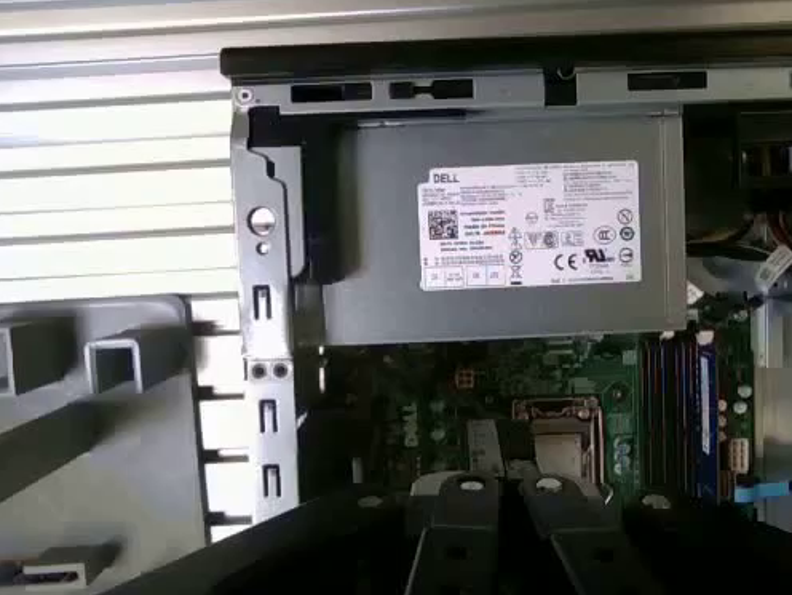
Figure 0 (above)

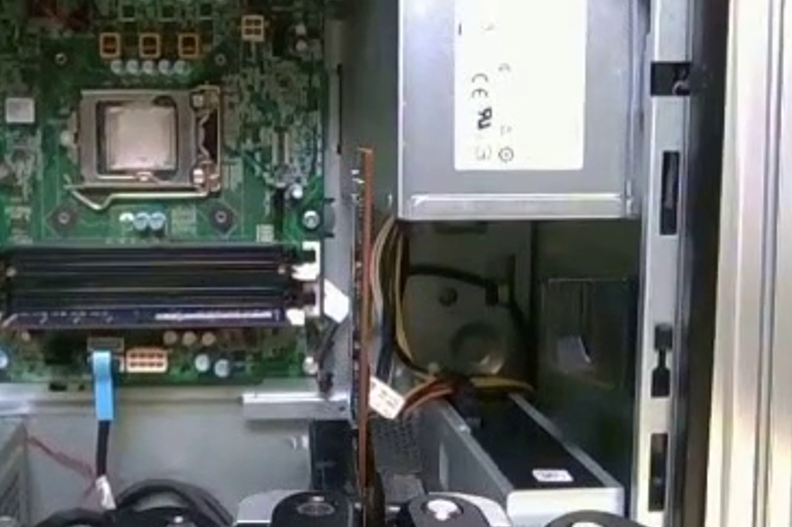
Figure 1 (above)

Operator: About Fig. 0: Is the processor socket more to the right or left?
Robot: right
